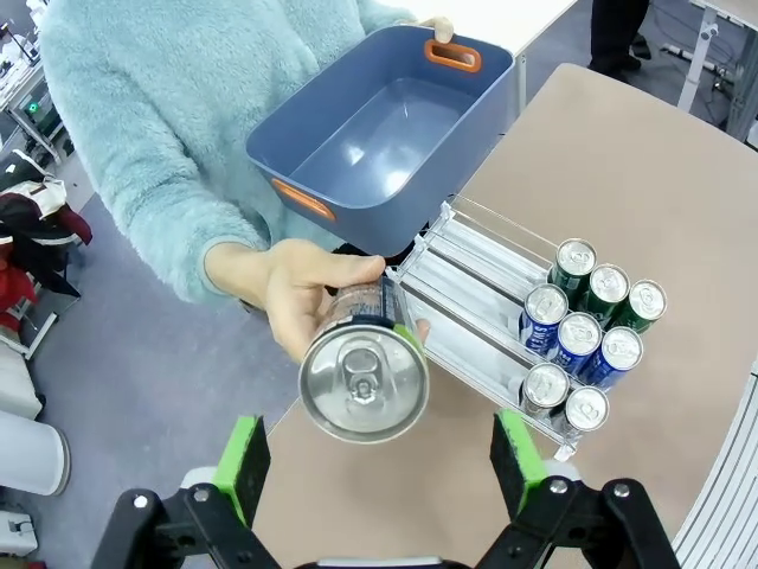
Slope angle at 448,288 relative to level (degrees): 1°
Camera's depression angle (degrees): 61°
